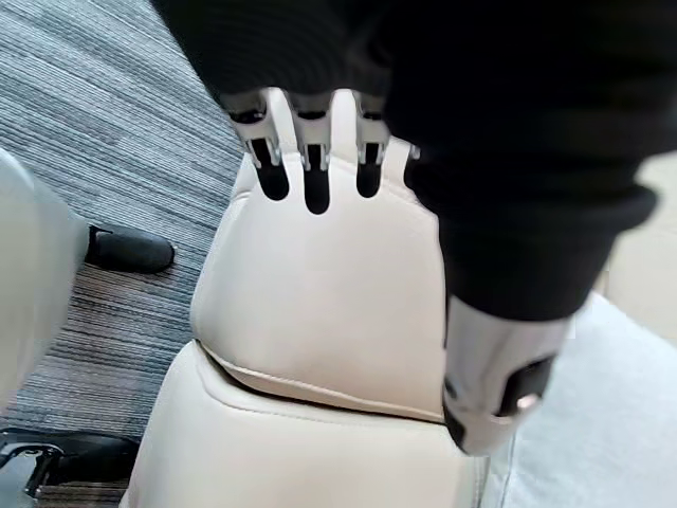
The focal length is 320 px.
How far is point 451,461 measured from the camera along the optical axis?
296mm

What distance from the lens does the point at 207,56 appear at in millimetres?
65

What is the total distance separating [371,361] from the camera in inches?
9.88

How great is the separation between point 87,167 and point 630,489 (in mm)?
756

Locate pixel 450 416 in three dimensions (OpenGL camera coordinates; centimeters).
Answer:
(3.0, -4.5, -9.3)

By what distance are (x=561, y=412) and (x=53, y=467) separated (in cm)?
62.8

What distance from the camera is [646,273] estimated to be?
20.51 inches

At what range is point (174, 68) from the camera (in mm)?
555

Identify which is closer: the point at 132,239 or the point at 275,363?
the point at 275,363

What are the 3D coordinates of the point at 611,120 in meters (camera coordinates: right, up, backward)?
(0.037, 0.020, -0.045)

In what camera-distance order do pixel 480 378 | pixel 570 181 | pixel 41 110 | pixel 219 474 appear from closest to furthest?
pixel 570 181
pixel 480 378
pixel 219 474
pixel 41 110

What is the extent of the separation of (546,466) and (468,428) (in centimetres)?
28.7

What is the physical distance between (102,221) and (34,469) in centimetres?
35.1

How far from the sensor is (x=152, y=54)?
1.776 ft

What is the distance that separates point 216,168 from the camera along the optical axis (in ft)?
1.90

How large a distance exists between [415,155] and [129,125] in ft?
2.01

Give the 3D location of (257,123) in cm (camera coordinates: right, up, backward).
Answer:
(-3.4, 5.1, -11.8)

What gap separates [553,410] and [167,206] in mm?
598

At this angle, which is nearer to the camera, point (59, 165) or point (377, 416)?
point (377, 416)

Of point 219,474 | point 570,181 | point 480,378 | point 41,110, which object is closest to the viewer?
point 570,181

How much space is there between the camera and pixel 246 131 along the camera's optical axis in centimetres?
12.3

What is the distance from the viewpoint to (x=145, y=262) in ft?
1.67
